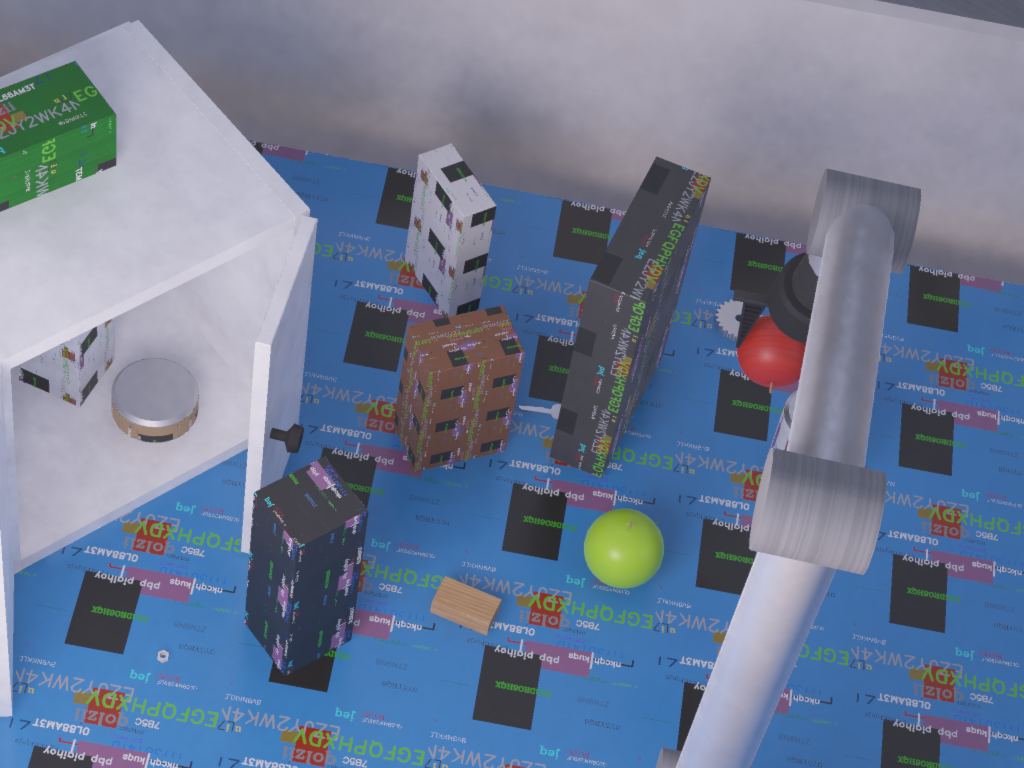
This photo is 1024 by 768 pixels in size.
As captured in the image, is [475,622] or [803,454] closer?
[803,454]

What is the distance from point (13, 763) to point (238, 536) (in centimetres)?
32.0

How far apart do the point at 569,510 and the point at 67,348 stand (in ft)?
1.695

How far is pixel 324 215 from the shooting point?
108.44 inches

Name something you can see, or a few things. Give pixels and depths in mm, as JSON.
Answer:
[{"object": "can", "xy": [154, 400], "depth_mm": 2516}, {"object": "block", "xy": [465, 605], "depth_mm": 2452}]

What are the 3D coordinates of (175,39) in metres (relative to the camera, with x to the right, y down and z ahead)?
(-0.368, -0.377, 2.818)

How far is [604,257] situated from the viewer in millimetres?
2393

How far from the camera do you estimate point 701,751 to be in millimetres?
2065

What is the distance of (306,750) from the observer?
236.0 centimetres

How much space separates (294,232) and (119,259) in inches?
6.55

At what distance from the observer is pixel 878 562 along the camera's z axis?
2.566 metres

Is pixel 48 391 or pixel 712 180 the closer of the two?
pixel 48 391

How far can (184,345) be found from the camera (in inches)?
102.57

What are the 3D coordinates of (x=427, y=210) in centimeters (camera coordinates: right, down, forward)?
(-8.6, -17.7, 263.0)

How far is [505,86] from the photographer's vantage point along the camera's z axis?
9.197 feet

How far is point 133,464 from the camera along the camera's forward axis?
250.9 cm

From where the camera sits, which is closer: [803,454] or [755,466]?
[803,454]

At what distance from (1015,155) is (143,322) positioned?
94.9cm
